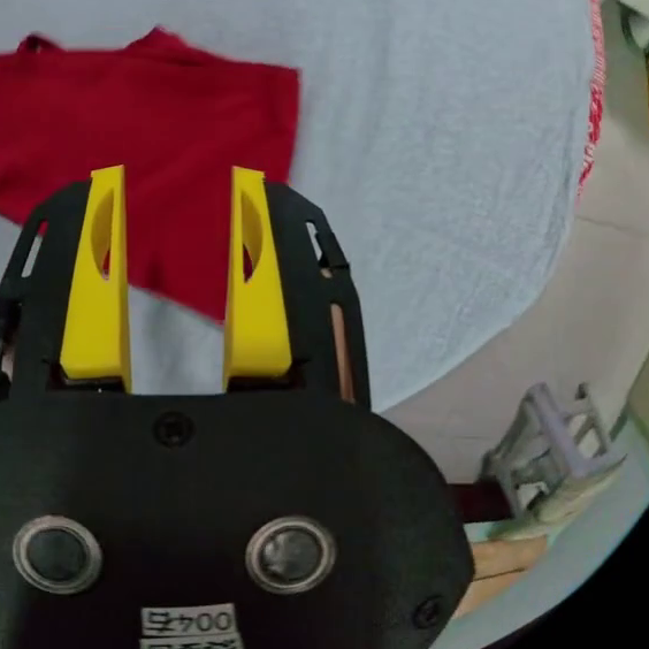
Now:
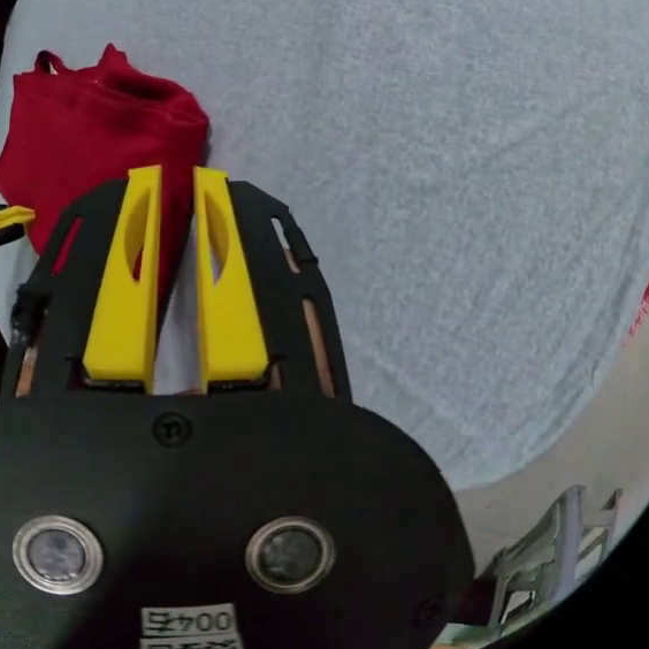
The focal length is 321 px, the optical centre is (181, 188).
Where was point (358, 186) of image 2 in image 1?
[439, 150]
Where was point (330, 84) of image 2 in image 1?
[410, 77]
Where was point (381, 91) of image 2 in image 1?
[446, 84]
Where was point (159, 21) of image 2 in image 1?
[218, 7]
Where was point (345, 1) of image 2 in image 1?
[413, 15]
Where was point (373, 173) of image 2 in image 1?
[447, 140]
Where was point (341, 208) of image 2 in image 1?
[429, 167]
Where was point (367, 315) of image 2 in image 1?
[455, 239]
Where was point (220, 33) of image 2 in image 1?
[302, 26]
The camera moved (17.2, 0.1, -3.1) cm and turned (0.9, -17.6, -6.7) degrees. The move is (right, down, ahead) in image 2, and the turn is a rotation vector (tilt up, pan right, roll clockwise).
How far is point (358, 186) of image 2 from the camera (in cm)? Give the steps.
Match in image 1: (439, 150)
Lens distortion: too large to triangulate
Estimated depth ~ 17.6 cm
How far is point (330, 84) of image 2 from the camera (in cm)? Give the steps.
Match in image 1: (410, 77)
Lens distortion: too large to triangulate
Estimated depth ~ 18.8 cm
